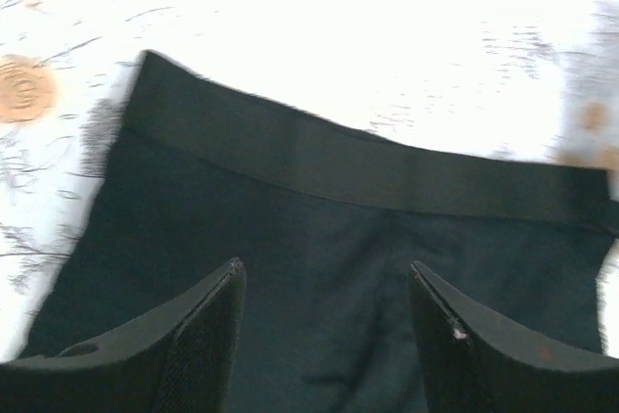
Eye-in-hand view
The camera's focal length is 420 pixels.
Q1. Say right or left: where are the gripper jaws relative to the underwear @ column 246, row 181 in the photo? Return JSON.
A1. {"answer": "right"}

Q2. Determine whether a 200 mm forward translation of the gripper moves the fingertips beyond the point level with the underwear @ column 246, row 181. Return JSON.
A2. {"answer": true}

